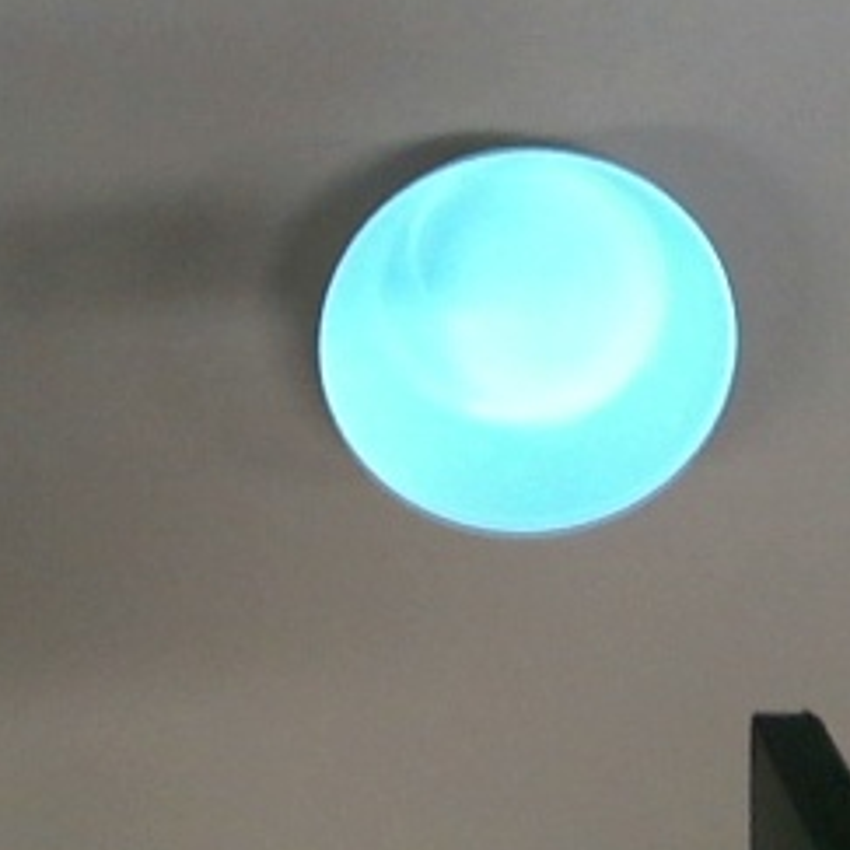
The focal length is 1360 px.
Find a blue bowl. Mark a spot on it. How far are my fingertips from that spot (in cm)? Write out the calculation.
Where the fingertips would meet: pixel (353, 743), depth ≈ 16.4 cm
Blue bowl: pixel (529, 341), depth ≈ 42.6 cm
Ahead = object depth − fingertip depth = 42.6 − 16.4 = 26.2 cm
Right of the fingertips ≈ 3.8 cm
Down from the fingertips ≈ -3.1 cm
Distance = √(ahead² + right² + down²) = √(26.2² + 3.8² + (-3.1)²) = 26.7 cm
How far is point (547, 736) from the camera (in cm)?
48.2
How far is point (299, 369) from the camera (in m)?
0.434
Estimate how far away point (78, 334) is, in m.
0.428
